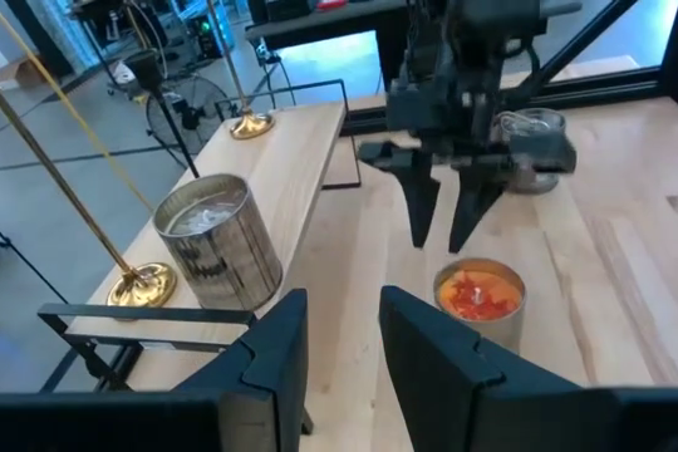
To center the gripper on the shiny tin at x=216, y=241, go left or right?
Left.
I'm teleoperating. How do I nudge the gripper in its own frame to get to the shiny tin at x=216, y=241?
Left: 69 mm / down: 47 mm / forward: 161 mm.
